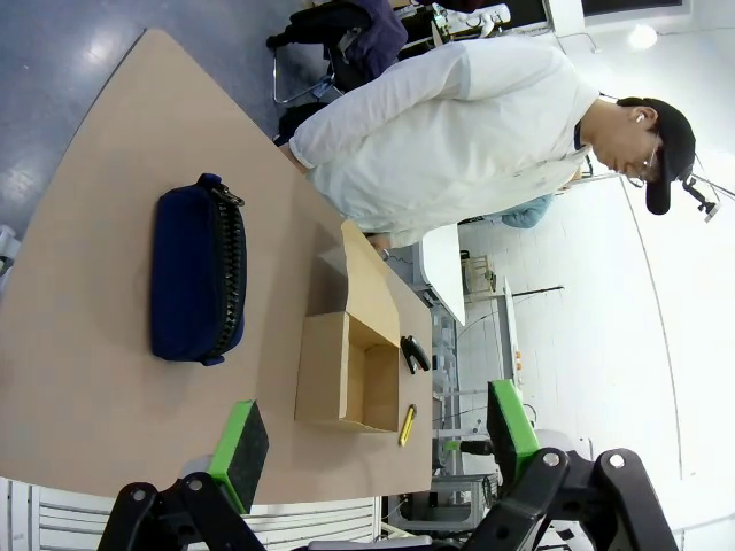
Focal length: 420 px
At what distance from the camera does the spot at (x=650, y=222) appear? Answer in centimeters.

Looks like 394.7 centimeters.

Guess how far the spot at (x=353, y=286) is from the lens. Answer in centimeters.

The camera is 73.5 centimeters from the spot at (x=353, y=286).

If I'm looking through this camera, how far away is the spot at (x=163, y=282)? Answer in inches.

17.0 inches or so.

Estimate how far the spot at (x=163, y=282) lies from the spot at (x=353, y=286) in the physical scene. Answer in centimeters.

Best guess: 36.5 centimeters.

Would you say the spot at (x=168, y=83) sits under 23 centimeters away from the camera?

no

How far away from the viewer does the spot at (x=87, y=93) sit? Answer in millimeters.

1097 millimeters or so.

